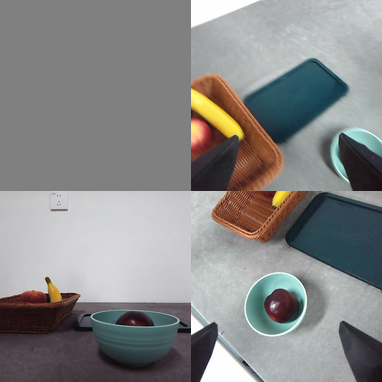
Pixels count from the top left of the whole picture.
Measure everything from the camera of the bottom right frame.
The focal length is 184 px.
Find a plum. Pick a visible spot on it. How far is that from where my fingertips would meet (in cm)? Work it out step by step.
Where the fingertips would meet: pixel (279, 327), depth ≈ 12.3 cm
Plum: pixel (282, 306), depth ≈ 32.0 cm
Ahead = object depth − fingertip depth = 32.0 − 12.3 = 19.7 cm
Right of the fingertips ≈ 0.5 cm
Down from the fingertips ≈ 1.0 cm
Total distance = √(ahead² + right² + down²) = √(19.7² + 0.5² + 1.0²) = 19.7 cm
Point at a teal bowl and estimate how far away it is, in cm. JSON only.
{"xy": [253, 313], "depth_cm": 36.7}
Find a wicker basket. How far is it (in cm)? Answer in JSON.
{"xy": [246, 218], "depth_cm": 51.5}
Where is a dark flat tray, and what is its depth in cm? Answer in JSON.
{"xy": [353, 235], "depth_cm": 38.7}
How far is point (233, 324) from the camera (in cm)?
40.5
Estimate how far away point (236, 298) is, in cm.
43.0
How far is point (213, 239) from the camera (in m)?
0.538
